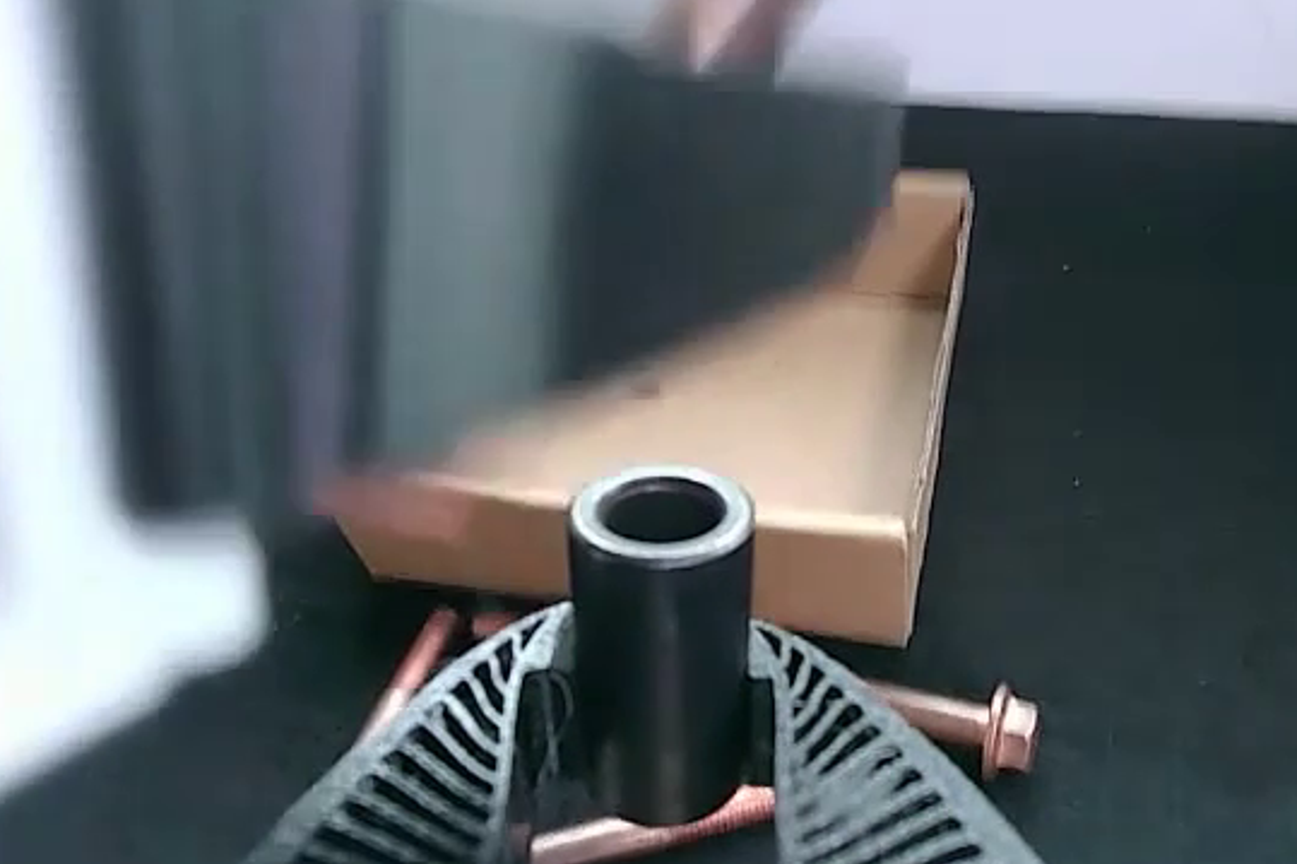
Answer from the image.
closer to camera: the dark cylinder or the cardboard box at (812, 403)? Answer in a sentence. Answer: Of the dark cylinder and the cardboard box at (812, 403), the lower depth value goes to the dark cylinder.
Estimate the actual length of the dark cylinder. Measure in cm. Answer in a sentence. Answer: The span of the dark cylinder along its longest direction is 3.9 cm.
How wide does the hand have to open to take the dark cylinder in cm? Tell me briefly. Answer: Width-wise, the dark cylinder comes in at 1.8 cm.
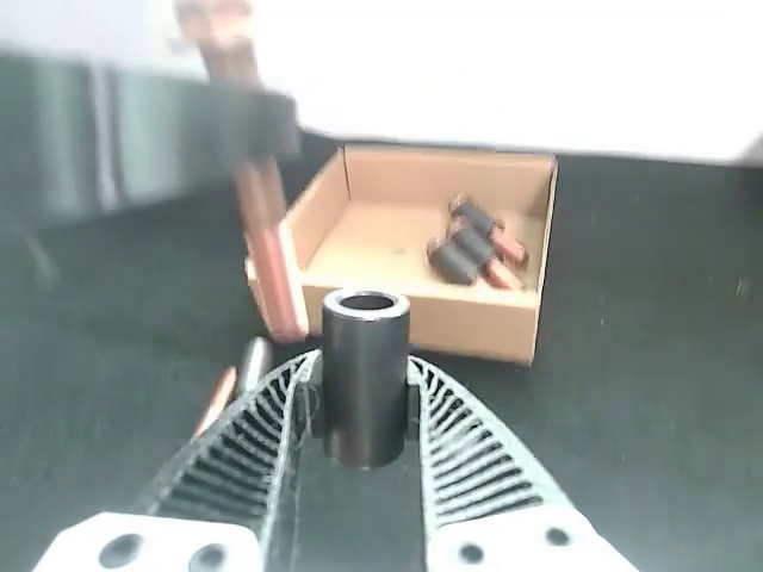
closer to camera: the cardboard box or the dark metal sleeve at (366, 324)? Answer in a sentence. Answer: Of the cardboard box and the dark metal sleeve at (366, 324), the lower depth value goes to the dark metal sleeve.
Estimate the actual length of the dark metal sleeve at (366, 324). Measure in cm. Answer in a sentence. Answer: The span of the dark metal sleeve at (366, 324) along its longest direction is 4.0 cm.
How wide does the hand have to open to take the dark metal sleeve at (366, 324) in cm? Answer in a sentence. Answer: Width-wise, the dark metal sleeve at (366, 324) comes in at 1.8 cm.
